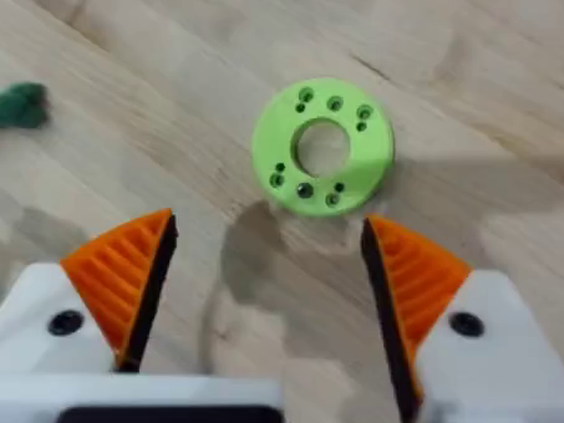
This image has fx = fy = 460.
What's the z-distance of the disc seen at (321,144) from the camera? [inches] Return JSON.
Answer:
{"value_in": 12}
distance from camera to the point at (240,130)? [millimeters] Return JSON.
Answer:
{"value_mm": 315}
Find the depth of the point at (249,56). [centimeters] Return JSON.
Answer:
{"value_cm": 31}
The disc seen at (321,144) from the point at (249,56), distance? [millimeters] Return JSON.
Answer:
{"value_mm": 80}
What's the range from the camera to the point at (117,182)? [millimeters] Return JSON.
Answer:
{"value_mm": 332}
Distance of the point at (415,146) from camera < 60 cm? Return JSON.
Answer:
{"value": true}
